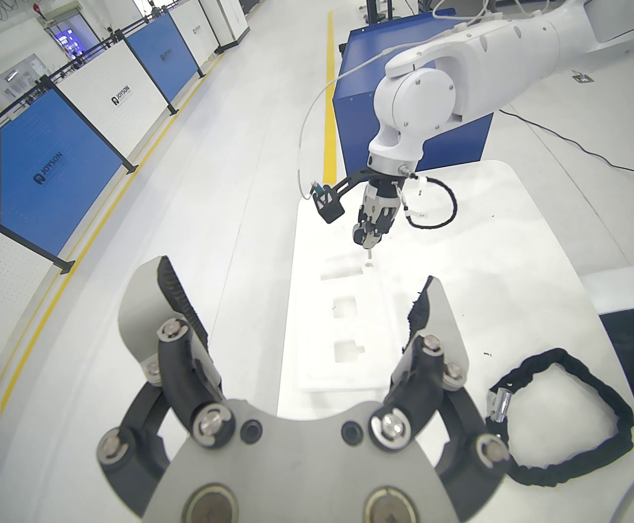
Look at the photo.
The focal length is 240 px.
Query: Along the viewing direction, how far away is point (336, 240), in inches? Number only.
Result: 25.3
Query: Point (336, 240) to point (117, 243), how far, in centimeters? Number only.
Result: 239.1
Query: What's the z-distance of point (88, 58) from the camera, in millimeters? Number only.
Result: 2576
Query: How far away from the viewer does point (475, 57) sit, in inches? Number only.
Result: 9.8
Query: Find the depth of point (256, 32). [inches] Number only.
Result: 197.4
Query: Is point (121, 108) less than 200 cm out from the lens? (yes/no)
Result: no
